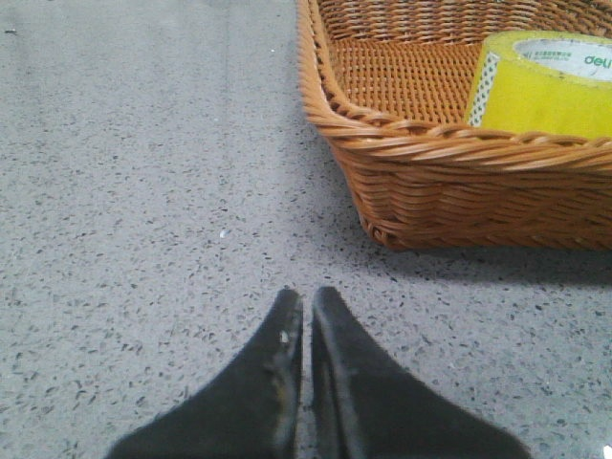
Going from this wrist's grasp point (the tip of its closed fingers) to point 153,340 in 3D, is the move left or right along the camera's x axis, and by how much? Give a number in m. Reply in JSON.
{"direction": "left", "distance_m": 0.051}

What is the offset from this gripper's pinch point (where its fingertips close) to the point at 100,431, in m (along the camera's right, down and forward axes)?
(-0.057, 0.029, 0.017)

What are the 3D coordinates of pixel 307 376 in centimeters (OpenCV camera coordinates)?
(0.0, 3.6, 10.2)

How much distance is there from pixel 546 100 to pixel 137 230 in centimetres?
19.2

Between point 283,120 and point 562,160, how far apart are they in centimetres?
19.1

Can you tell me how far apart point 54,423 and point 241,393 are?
0.10m

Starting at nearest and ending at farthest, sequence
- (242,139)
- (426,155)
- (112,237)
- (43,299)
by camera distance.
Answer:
(426,155) → (43,299) → (112,237) → (242,139)

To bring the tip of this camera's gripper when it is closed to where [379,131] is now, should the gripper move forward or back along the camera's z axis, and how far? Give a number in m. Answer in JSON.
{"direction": "forward", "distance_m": 0.030}

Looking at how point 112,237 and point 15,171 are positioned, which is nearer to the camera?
point 112,237

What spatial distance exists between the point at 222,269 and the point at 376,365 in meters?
0.12

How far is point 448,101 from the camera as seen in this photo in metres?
0.32

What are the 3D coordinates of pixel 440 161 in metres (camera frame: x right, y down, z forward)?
(0.041, -0.015, 0.146)

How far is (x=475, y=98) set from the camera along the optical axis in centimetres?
25.6

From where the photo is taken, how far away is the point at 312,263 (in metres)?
0.20

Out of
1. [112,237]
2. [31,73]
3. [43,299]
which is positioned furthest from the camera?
[31,73]

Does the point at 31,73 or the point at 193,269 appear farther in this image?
the point at 31,73

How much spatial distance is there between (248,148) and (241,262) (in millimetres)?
99

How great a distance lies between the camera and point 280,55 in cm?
41.6

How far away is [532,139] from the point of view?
152 mm

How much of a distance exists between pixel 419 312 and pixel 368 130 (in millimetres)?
74

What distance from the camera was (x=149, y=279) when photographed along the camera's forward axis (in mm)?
183

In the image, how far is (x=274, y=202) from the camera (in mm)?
231

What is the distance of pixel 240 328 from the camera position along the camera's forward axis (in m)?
0.17

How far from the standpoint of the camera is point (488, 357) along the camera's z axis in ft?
0.53

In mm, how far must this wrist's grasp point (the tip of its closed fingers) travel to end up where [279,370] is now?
43

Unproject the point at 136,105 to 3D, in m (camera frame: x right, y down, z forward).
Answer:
(-0.112, -0.069, 0.313)
